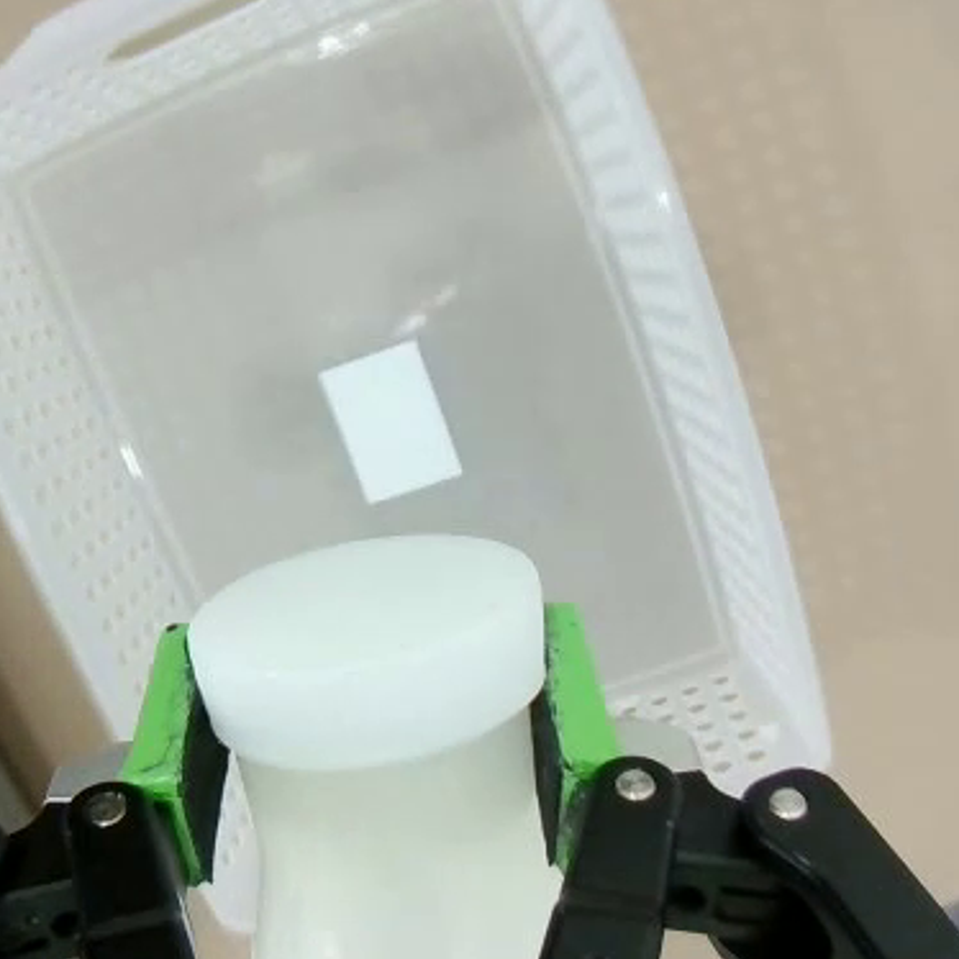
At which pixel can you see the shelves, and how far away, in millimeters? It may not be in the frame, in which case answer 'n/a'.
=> n/a
Would a 80 millimeters slot accommodate the small white label widthwise? It may not be in the frame, in which case answer 'n/a'.
=> yes
